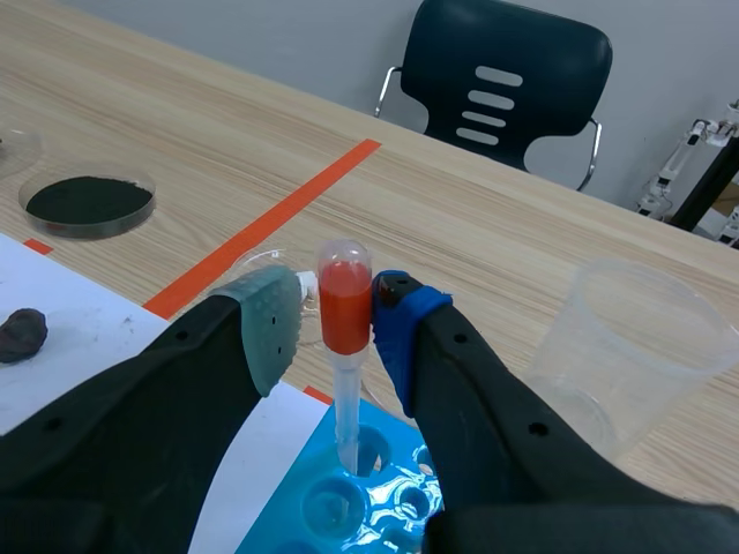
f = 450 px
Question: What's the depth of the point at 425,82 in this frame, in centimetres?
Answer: 105.8 cm.

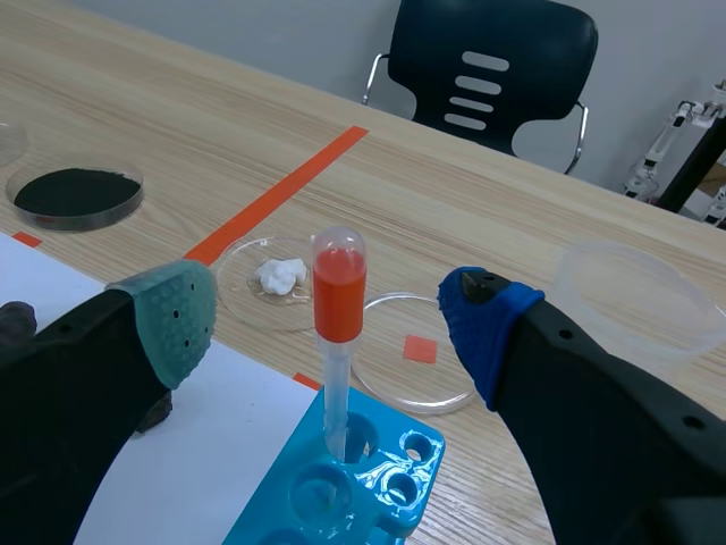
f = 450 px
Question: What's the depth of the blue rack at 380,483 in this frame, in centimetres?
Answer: 14.7 cm.

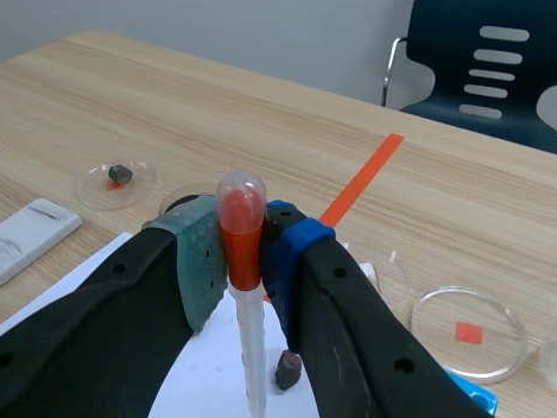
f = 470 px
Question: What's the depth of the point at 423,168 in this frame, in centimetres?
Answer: 56.5 cm.

